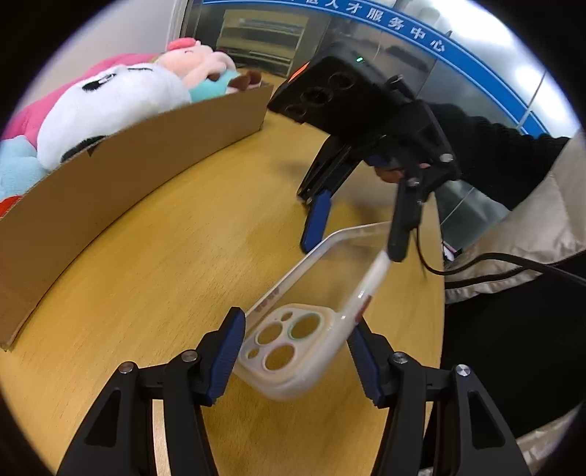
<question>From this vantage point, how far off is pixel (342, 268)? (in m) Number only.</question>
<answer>0.20</answer>
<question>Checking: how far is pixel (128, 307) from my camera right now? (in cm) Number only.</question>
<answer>12</answer>
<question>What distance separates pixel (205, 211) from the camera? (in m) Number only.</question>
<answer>0.19</answer>
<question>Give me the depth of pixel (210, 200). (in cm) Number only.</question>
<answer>20</answer>
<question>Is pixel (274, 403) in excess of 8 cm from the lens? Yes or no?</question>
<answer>Yes.</answer>
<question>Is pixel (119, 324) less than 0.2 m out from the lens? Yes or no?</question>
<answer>Yes.</answer>
